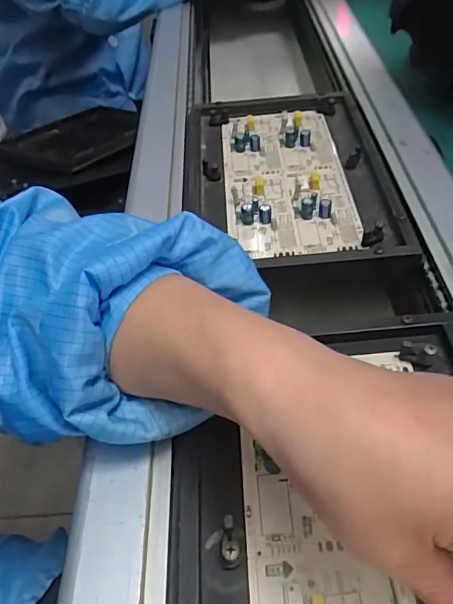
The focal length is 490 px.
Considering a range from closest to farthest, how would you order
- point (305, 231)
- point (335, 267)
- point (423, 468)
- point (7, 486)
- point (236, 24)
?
1. point (423, 468)
2. point (335, 267)
3. point (305, 231)
4. point (236, 24)
5. point (7, 486)

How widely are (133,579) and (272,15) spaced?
1.107 m

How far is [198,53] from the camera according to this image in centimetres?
87.9

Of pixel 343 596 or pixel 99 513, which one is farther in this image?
pixel 99 513

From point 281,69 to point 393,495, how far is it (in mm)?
1107

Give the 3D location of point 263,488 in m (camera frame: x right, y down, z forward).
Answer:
(0.019, 0.095, 0.250)

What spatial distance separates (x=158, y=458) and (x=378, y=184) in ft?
0.973

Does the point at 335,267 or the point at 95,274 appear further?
the point at 335,267

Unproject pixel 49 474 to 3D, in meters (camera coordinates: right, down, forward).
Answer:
(-0.406, 0.398, 1.150)

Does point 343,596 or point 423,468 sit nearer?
point 423,468

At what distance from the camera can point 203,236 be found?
25.9cm

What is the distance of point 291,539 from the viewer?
0.755 feet

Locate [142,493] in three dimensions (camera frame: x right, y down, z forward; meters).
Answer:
(-0.042, 0.096, 0.249)

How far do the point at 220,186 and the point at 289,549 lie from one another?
31.0cm

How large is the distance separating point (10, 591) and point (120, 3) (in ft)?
2.431

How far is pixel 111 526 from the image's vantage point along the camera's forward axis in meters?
0.237

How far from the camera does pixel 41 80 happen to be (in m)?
0.883

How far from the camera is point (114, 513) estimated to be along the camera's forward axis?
242mm

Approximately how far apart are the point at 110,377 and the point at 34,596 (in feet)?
0.851

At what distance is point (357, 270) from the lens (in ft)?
1.153

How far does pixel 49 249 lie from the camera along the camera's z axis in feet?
0.857

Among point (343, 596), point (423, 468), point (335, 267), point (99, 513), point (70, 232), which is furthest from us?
point (335, 267)

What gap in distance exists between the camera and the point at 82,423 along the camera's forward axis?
0.739 feet
